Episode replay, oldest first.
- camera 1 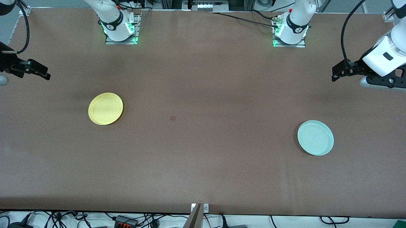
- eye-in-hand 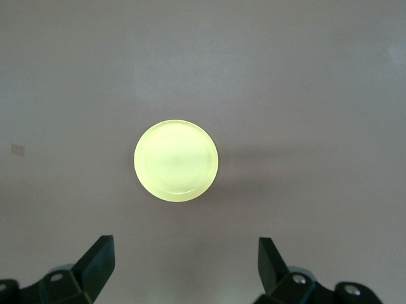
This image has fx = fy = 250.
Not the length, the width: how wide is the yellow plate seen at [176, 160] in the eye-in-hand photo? roughly 0.189 m
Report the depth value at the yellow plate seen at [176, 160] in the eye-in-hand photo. roughly 0.556 m
